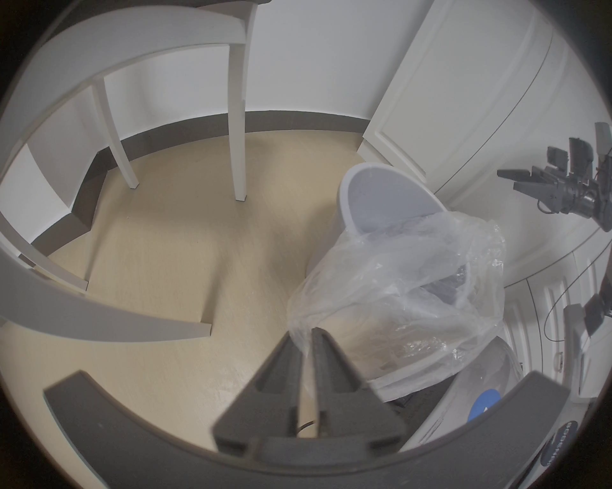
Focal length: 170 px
Query: Say the depth of the surface at [254, 301]. Measure in cm.
Result: roughly 31.9 centimetres
Query: Give the depth of the surface at [302, 138] relative to the camera. Measure in cm.
Result: roughly 66.1 centimetres
Query: Which has the larger distance to the camera, the surface at [306, 131] or the surface at [227, 183]?
Result: the surface at [306, 131]
Query: Find the depth of the surface at [207, 160]. Measure in cm.
Result: roughly 46.6 centimetres
Query: Would you say the surface at [312, 214] or the surface at [363, 109] is farther from the camera?
Result: the surface at [363, 109]
Query: I want to know how far the surface at [312, 214] is from the surface at [254, 301]. Measure in cm.
Result: roughly 28.0 centimetres
Query: Let me check the distance from the surface at [363, 109] to the surface at [227, 183]. Measure in cm.
Result: roughly 84.1 centimetres
